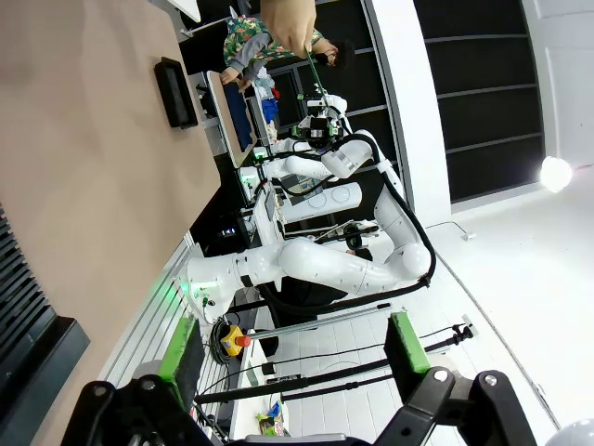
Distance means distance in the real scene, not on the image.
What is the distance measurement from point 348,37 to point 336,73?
0.571 metres

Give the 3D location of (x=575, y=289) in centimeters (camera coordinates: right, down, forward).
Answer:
(299.2, 65.5, 265.6)

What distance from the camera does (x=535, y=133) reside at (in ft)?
15.180

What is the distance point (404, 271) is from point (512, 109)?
526.0cm

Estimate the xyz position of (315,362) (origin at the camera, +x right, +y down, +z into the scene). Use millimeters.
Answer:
(189, 1344, 3176)

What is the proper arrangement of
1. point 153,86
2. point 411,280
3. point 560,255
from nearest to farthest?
1. point 153,86
2. point 411,280
3. point 560,255

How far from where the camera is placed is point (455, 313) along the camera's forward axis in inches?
121.19

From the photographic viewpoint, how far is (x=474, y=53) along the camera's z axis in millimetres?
4149

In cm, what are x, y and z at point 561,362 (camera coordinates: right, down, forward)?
(223.4, 113.1, 201.8)

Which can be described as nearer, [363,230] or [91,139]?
[91,139]

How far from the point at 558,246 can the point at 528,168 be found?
2121 mm

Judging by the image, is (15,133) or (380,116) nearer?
(15,133)

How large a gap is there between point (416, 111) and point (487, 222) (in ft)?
6.385

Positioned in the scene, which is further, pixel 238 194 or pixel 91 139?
pixel 238 194

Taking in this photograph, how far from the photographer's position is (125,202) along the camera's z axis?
0.486 meters

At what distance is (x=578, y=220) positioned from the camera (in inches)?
143.17

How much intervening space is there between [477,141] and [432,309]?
3020mm

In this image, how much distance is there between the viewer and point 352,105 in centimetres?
456.9

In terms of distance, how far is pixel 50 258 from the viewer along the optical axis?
0.296 m

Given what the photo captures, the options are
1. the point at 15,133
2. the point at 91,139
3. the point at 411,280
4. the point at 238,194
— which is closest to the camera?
the point at 15,133

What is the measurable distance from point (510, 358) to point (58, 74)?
3.220 m

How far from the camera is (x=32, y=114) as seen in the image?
0.955 ft

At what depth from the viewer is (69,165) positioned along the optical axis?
0.356 m
